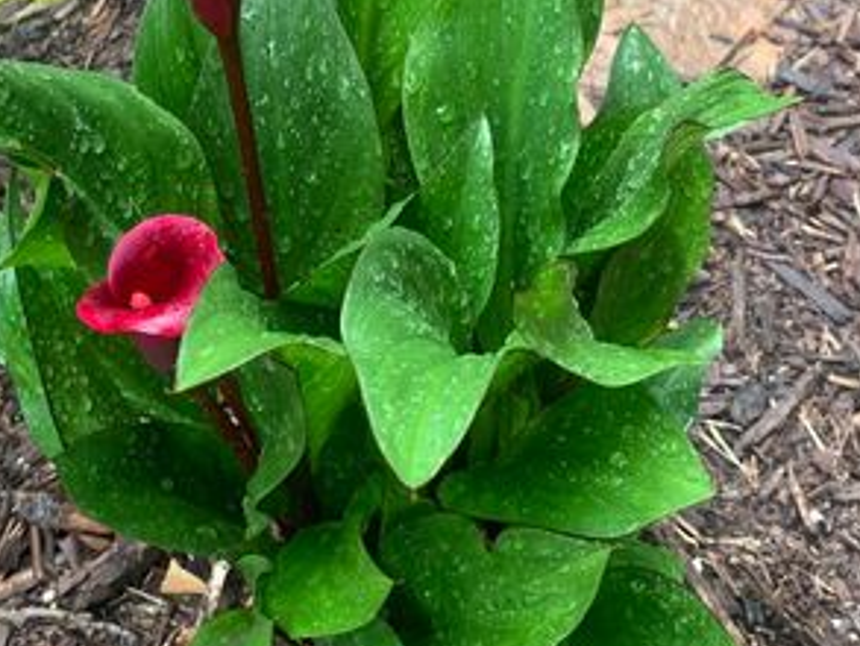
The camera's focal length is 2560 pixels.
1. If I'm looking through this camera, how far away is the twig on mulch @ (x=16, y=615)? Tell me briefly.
Looking through the camera, the twig on mulch @ (x=16, y=615) is about 41.0 in away.
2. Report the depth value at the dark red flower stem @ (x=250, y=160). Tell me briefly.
From the lens, the dark red flower stem @ (x=250, y=160) is about 31.6 in away.
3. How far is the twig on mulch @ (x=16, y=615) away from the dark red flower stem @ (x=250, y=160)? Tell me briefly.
The twig on mulch @ (x=16, y=615) and the dark red flower stem @ (x=250, y=160) are 12.8 in apart.
